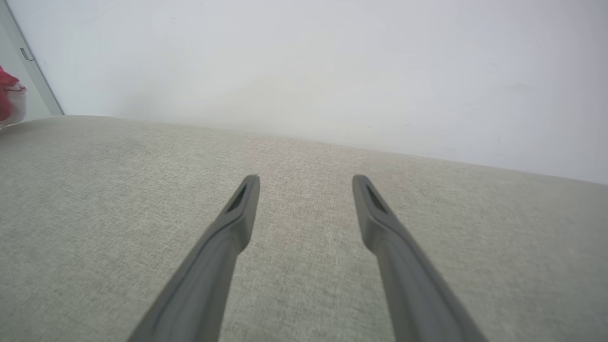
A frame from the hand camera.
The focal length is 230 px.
**What's the distance to point (536, 198) from the camera position?**
Approximately 22.1 cm.

**How far is it from point (266, 284) over to point (132, 245)?**
Somewhere around 10.4 cm.

**How far is point (195, 65) beyond point (266, 284) as seen from the camera?**
About 36.1 cm.

